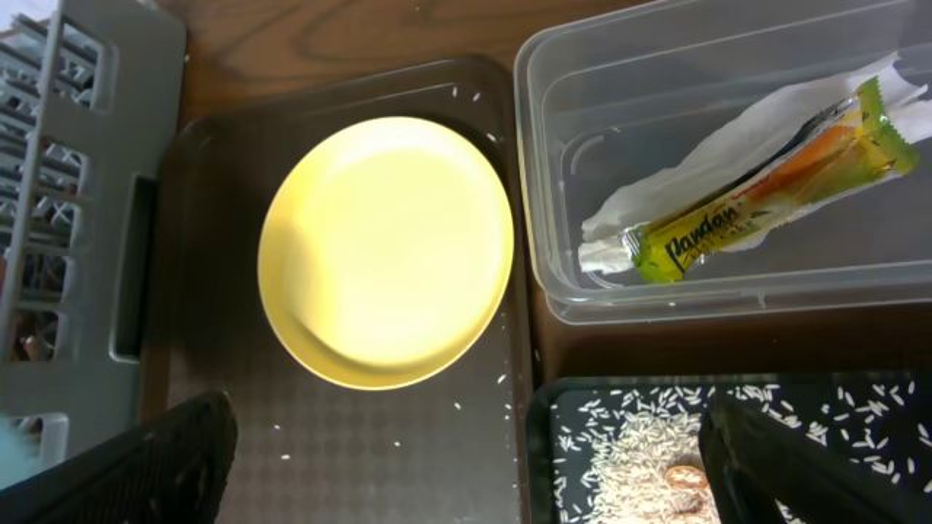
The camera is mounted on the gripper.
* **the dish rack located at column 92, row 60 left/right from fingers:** left: 289 mm
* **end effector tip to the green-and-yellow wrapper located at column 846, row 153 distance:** 240 mm
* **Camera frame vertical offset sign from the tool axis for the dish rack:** up
